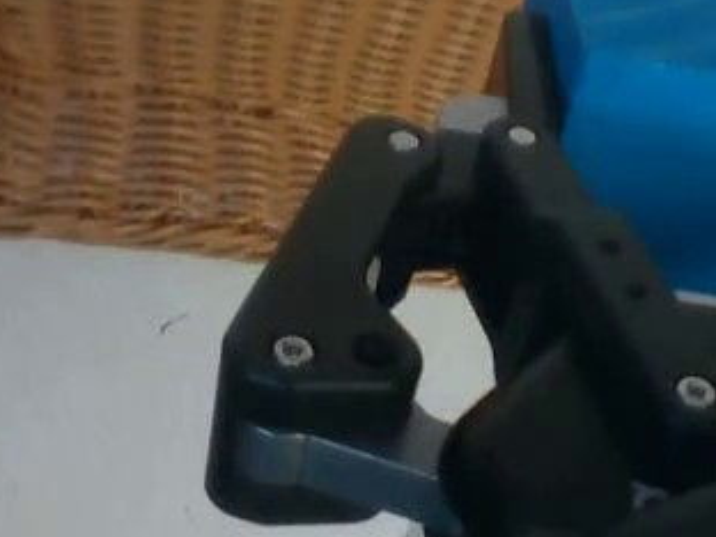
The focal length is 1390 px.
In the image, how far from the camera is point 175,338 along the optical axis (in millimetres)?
597

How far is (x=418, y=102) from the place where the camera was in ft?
1.68

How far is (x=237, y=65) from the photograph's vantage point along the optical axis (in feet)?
1.61

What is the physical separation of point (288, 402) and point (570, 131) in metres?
0.07

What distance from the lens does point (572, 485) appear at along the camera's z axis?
13.5 centimetres

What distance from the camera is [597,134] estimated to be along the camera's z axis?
201 millimetres

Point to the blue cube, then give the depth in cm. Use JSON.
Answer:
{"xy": [696, 99], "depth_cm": 19.7}

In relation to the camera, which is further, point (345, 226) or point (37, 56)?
point (37, 56)

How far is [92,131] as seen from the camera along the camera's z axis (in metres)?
0.49

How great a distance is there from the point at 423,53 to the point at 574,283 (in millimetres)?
351

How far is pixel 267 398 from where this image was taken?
0.15m

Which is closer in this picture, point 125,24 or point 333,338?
point 333,338

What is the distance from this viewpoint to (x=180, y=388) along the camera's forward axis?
0.62 m

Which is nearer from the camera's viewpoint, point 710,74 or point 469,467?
point 469,467

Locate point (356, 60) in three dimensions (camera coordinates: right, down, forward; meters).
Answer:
(0.000, -0.073, 0.497)

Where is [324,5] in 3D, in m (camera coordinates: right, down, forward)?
(-0.011, -0.089, 0.479)

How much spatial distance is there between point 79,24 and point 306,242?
0.33 metres

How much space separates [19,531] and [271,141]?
267mm
